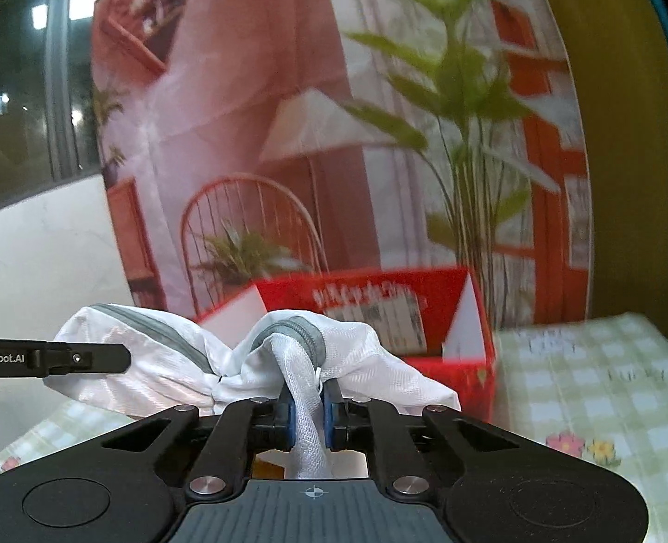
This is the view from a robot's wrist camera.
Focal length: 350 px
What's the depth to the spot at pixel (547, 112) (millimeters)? About 435mm.
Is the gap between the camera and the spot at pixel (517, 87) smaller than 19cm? No.
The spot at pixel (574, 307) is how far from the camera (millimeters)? The camera is 496mm from the spot at pixel (574, 307).
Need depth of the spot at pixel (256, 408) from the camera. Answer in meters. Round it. It's about 0.09m away.
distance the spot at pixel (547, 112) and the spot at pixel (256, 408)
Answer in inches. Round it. I'd say 23in.
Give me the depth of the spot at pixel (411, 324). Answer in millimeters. 438mm or so.
